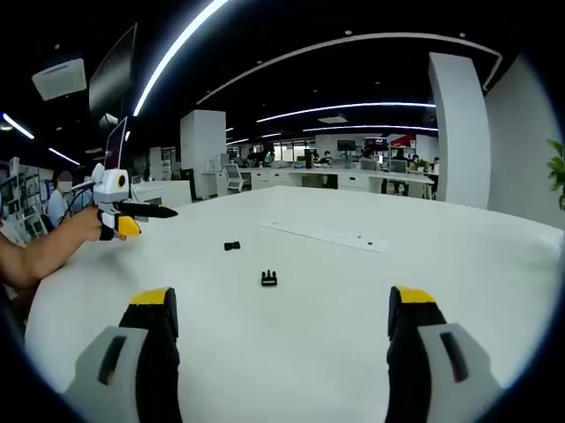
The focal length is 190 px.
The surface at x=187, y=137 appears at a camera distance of 436 cm.
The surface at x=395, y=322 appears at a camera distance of 7 cm.
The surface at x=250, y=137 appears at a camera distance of 538 cm.
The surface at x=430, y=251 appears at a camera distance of 25 cm.
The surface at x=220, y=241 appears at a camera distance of 36 cm.
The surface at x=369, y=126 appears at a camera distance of 477 cm.
